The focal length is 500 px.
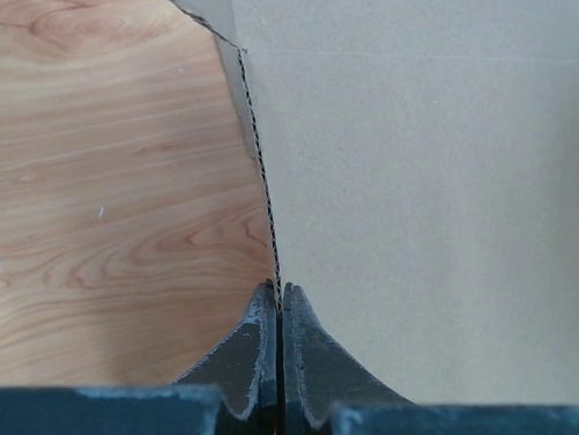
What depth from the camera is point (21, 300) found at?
10.90 inches

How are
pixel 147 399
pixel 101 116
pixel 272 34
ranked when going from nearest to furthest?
pixel 147 399, pixel 272 34, pixel 101 116

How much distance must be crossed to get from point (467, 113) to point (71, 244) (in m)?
0.23

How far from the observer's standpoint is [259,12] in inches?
6.62

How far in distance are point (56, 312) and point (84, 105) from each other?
0.456ft

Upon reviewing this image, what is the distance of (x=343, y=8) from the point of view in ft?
0.59

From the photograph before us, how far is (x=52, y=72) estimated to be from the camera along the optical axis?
335 millimetres

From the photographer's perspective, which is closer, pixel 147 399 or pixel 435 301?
pixel 147 399

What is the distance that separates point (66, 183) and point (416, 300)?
0.23 m

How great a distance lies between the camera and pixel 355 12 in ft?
0.60

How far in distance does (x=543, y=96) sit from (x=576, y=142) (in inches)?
1.16

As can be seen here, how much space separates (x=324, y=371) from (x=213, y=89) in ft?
1.05

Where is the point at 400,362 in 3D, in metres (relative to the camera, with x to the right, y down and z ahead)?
(0.043, 0.056, 0.191)

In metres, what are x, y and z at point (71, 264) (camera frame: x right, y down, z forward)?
(-0.129, 0.028, 0.293)

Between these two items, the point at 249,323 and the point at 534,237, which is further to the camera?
the point at 534,237

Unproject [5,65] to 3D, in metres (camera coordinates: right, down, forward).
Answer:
(-0.185, -0.099, 0.325)

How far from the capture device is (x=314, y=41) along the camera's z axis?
17.6cm

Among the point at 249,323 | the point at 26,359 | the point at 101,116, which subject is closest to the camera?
the point at 249,323

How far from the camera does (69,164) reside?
31.6 cm

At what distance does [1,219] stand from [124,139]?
0.297 ft

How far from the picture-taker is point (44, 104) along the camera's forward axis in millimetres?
324

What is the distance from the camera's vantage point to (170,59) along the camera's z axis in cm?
37.0

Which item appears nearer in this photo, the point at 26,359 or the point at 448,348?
the point at 448,348
